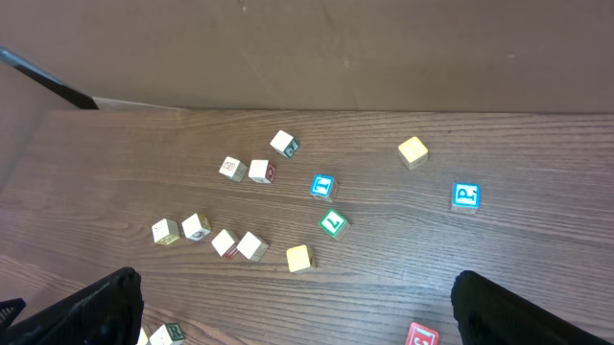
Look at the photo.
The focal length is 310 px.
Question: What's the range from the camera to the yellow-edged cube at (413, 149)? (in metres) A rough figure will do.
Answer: 0.43 metres

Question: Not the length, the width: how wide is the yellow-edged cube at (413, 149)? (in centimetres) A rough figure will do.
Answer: 4 centimetres

